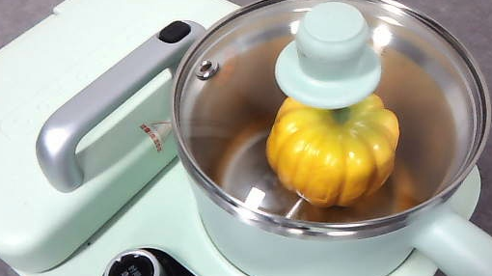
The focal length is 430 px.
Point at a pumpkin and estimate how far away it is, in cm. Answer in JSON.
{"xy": [332, 157], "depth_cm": 25.2}
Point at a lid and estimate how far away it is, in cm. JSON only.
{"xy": [432, 86], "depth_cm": 23.6}
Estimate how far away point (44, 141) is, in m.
0.249
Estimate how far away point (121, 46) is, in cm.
33.6
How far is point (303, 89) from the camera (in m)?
0.198
